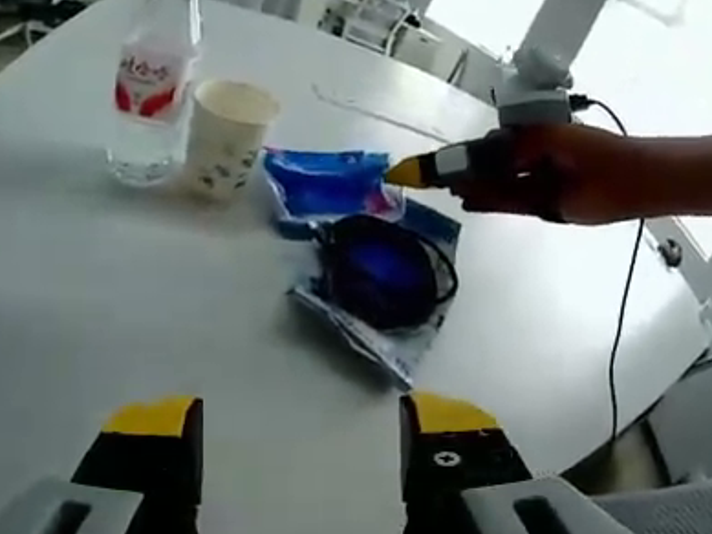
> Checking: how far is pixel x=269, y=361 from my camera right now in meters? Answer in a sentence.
Its depth is about 0.217 metres.
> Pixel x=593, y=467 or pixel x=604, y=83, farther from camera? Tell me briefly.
Farther: pixel x=604, y=83
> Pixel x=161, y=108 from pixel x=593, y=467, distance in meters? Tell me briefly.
approx 0.461 metres
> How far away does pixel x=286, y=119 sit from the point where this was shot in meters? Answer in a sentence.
It's roughly 0.444 metres from the lens.
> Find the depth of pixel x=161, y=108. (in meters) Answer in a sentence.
It's roughly 0.213 metres from the lens.
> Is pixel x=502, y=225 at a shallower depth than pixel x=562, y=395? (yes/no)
no
